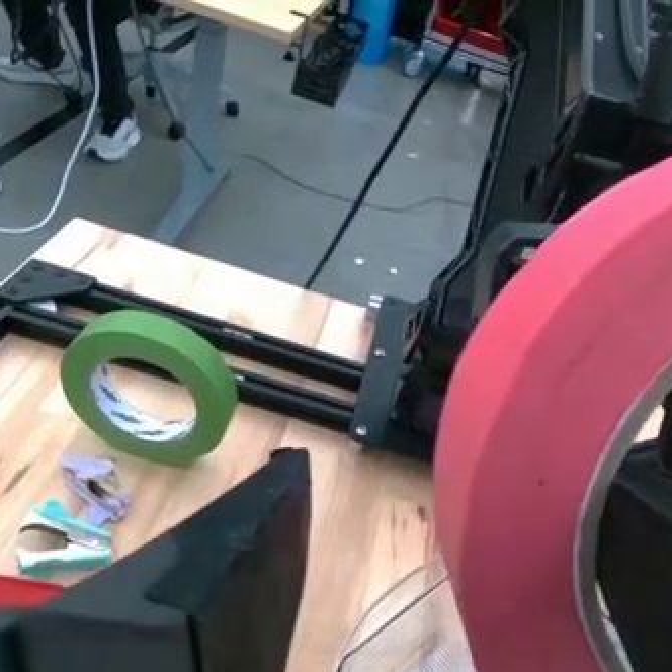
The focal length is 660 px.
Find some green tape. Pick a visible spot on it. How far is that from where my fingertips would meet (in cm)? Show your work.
Where the fingertips would meet: pixel (453, 485), depth ~ 11.0 cm
Green tape: pixel (128, 334), depth ~ 42.6 cm
Forward = object depth - fingertip depth = 42.6 - 11.0 = 31.6 cm
Right of the fingertips ~ -18.2 cm
Down from the fingertips ~ -4.2 cm
Total distance = sqrt(forward**2 + right**2 + down**2) = sqrt(31.6**2 + (-18.2)**2 + (-4.2)**2) = 36.7 cm
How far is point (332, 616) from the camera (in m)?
0.448
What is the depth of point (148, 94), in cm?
274.7
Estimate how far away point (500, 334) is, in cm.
9.4
